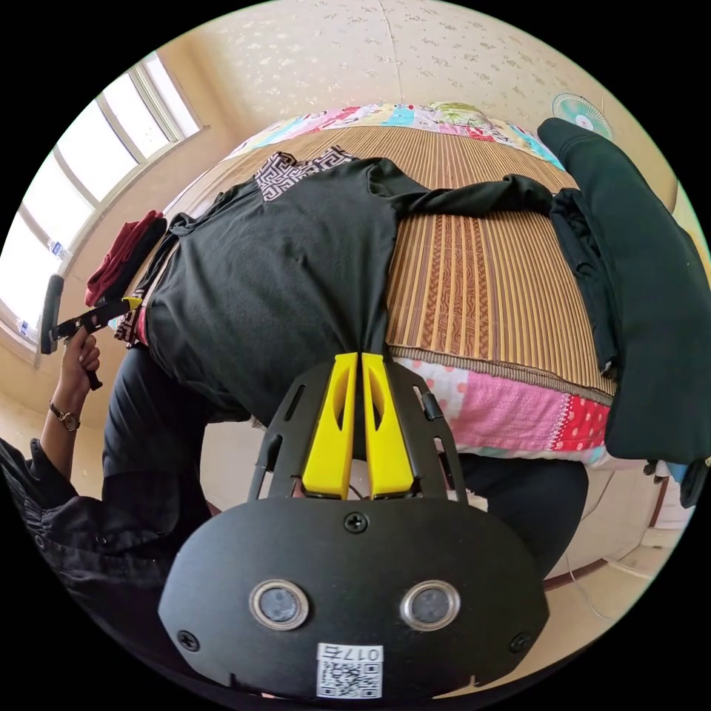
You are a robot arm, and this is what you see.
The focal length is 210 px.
[request] Tell me the distance between point (265, 307) and point (321, 472).
a: 5.5 inches b: 7.9 inches
[reply] b
[request] Is point (321, 472) further back in the scene than point (499, 300)?
a: No b: Yes
[reply] a
[request] If I drew a straight line from point (349, 269) to point (262, 372), how long would it be?
a: 2.9 inches b: 1.5 inches c: 5.7 inches d: 11.1 inches
[reply] c
[request] What's the depth of point (265, 307) in this frame?
a: 8.4 inches b: 23.3 inches c: 14.0 inches
[reply] a
